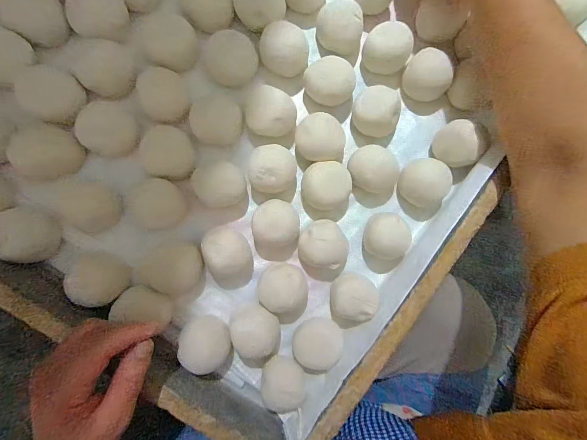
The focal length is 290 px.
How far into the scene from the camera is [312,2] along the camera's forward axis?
333mm

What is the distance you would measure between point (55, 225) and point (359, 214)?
0.328 m

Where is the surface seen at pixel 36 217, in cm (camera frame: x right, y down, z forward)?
(-25.3, -0.2, 29.0)

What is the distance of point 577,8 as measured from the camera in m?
0.345

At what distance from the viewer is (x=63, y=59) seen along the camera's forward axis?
11.62 inches

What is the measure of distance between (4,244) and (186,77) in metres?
0.238

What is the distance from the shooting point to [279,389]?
0.313m

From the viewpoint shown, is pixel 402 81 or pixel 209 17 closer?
pixel 209 17

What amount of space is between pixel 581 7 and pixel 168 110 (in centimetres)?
48.7

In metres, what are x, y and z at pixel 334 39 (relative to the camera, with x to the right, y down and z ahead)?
(0.046, -0.201, 0.327)

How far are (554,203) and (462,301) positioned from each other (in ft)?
0.576

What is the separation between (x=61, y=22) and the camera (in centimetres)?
29.5

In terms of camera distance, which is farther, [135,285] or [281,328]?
[281,328]

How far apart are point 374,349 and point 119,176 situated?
12.56 inches

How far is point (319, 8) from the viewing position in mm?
336

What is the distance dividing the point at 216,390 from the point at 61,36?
1.294ft

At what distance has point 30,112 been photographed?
0.282 metres

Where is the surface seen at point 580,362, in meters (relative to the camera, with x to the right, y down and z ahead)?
(0.174, 0.086, 0.177)

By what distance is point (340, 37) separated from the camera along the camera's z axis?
32.5 cm

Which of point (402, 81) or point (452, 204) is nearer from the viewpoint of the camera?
point (452, 204)

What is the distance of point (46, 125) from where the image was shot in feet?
0.947
